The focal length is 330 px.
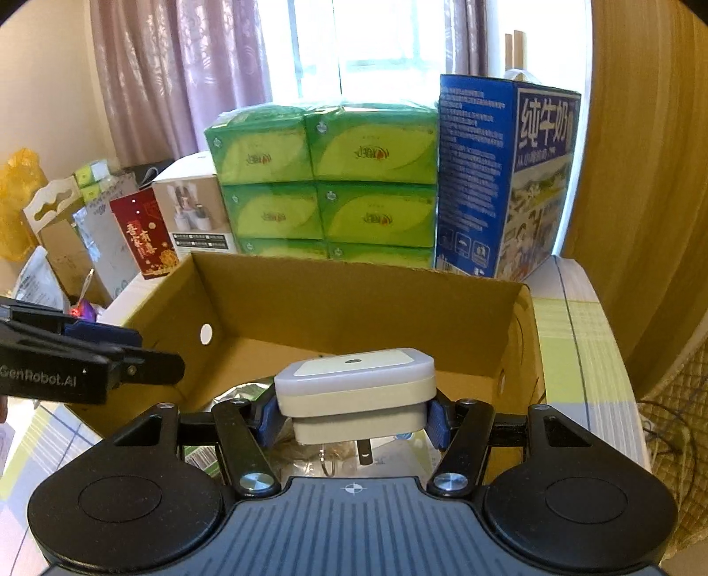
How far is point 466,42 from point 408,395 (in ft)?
4.07

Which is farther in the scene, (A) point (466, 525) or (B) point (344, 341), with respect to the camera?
(B) point (344, 341)

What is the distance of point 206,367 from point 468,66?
1202 mm

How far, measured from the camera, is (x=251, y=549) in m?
0.04

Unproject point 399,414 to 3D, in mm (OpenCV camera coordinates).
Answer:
(15, 36, 106)

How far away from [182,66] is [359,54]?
78.0cm

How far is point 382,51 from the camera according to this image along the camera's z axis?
1.10 metres

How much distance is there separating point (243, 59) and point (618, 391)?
1510mm

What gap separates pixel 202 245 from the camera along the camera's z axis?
0.45 m

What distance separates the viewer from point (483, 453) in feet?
0.22

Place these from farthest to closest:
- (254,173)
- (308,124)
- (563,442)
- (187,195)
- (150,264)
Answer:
(150,264)
(187,195)
(254,173)
(308,124)
(563,442)

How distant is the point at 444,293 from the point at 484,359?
9.3 centimetres

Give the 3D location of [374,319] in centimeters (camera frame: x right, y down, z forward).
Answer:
(2.0, 1.3, 31.7)

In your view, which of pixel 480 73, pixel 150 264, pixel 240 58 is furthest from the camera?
pixel 240 58

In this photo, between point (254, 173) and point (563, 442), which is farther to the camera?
point (254, 173)

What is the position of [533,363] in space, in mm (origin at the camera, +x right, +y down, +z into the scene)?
(116, 37, 190)

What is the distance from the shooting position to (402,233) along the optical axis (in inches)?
14.57

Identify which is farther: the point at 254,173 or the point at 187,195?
the point at 187,195

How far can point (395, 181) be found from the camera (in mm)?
327

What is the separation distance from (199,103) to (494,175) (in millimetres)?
1392

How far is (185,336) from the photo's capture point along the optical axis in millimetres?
328

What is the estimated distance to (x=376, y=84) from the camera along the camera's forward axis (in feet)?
3.95

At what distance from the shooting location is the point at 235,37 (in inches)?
36.55
